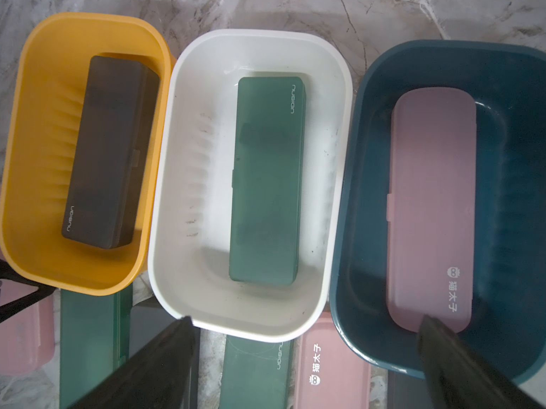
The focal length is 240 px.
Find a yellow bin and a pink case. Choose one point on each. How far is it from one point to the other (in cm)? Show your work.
Yellow bin: at (75, 266), depth ≈ 24.4 cm
Pink case: at (431, 197), depth ≈ 22.1 cm
Offset in the image plane ≈ 35.9 cm
Depth offset = 24.4 − 22.1 = 2.3 cm
Straight-line distance = √(offset in the image plane² + depth offset²) = √(35.9² + 2.3²) = 36.0 cm
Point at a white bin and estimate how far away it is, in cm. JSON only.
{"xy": [250, 310], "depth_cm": 22.4}
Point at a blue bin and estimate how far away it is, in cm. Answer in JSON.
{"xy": [523, 88], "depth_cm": 20.0}
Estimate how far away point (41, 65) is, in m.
0.238
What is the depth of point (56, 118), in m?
0.257
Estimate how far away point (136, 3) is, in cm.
29.7
